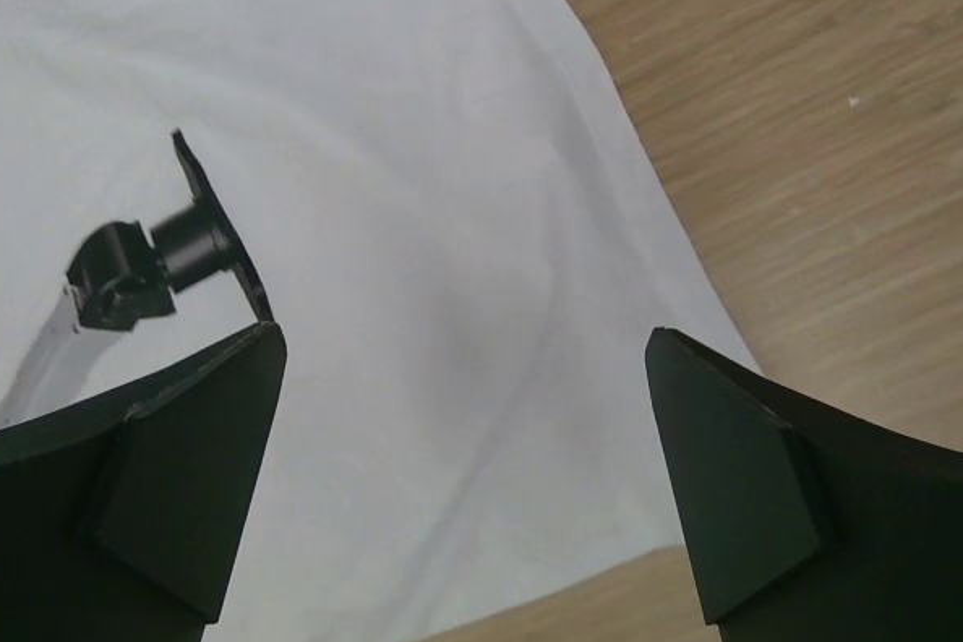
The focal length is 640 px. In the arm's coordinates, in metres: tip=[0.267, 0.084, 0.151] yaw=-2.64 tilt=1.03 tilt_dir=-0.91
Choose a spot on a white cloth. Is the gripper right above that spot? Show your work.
White cloth: pixel (396, 106)
Where the gripper would land: (546, 349)
Error right in the picture ≈ -0.069 m
Error up in the picture ≈ 0.114 m
Picture right, in the arm's axes = (cos(yaw), sin(yaw)) = (cos(-2.64), sin(-2.64)) = (-0.877, -0.481)
Picture up, in the arm's axes = (-sin(yaw), cos(yaw)) = (0.481, -0.877)
Move = error right × picture right + error up × picture up = -0.069 × (-0.877, -0.481) + 0.114 × (0.481, -0.877) = (0.115, -0.067) m
Target = tip + move = (0.267, 0.084) + (0.115, -0.067) = (0.382, 0.017) m
Length of the move = √(0.115² + (-0.067)²) = 0.133 m
Lined up (within 0.02 m)? 0.133 ≥ 0.02, so no
